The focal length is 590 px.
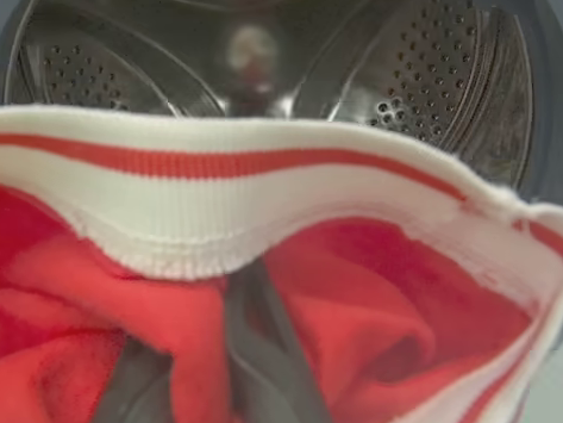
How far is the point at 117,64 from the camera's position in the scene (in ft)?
2.131

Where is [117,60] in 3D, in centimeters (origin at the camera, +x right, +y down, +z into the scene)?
(-18.4, -16.9, 64.6)

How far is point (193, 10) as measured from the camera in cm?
62.6

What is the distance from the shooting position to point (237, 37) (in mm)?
641

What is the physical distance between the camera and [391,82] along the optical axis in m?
0.674

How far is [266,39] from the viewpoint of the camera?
643mm

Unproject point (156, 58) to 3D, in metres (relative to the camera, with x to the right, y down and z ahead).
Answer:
(-0.139, -0.169, 0.645)

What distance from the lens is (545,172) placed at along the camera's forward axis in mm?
319

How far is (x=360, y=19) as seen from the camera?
63.8 centimetres

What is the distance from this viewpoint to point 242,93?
0.665 meters

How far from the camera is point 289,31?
25.21 inches
